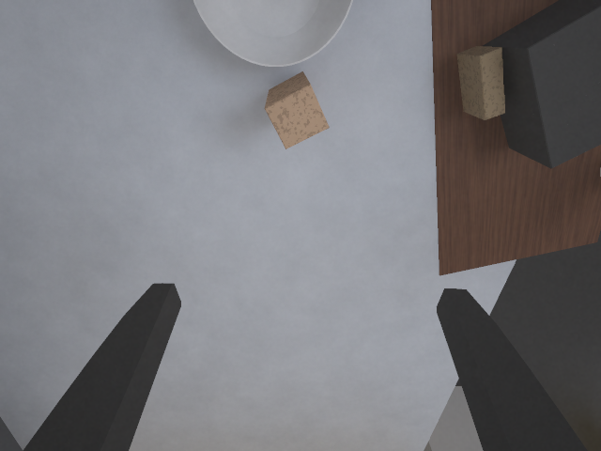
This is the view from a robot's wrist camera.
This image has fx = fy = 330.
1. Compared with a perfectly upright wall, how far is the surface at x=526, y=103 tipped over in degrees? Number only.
0
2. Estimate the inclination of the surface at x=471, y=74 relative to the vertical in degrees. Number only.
0
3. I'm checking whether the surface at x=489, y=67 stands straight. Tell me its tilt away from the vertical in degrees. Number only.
90
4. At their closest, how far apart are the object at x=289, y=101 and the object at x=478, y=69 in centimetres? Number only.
14.9
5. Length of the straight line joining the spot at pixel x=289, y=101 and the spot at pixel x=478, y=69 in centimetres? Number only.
18.8
